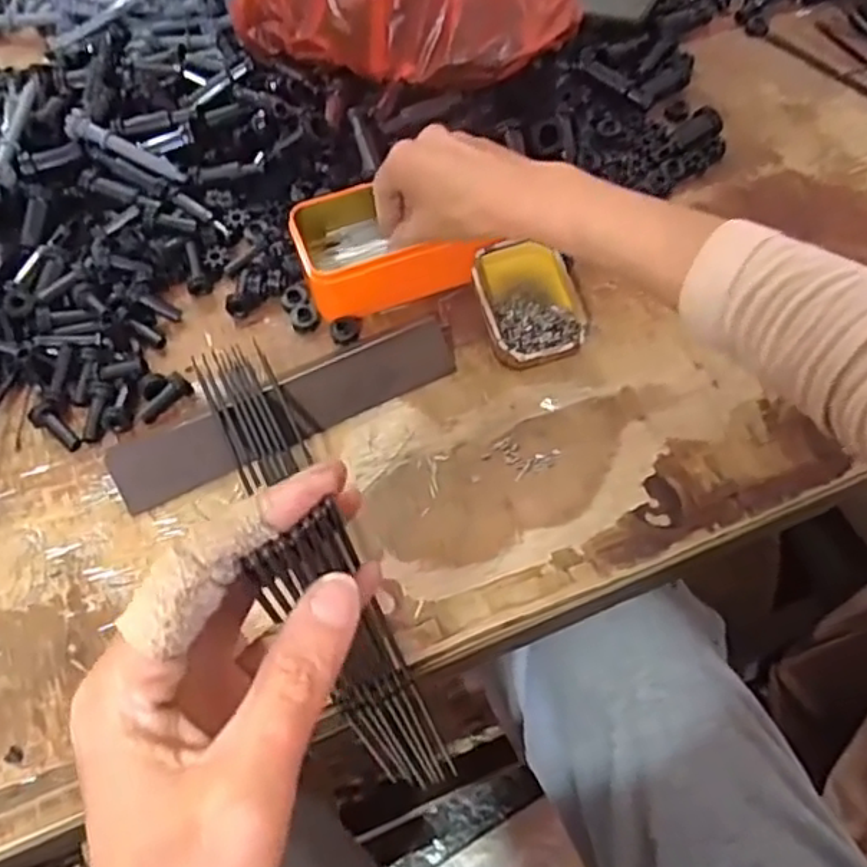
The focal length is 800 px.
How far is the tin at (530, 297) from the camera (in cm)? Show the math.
Edge pixels: (511, 242), (550, 361)
Actual size ≈ 8.4 cm
Apparent size = √((550 - 511)² + (361 - 242)²) = 125 px
Depth = focal length × actual size / apparent size = 800 × 8.4 / 125 = 53.8 cm
